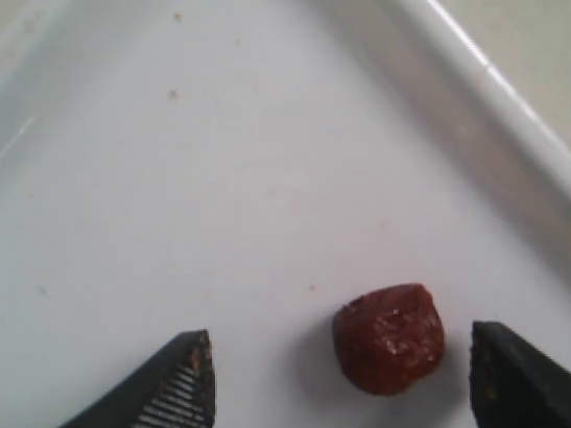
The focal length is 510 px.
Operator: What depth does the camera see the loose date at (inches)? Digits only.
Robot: 4.4
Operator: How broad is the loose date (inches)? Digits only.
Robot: 1.0
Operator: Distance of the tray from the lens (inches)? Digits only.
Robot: 4.6
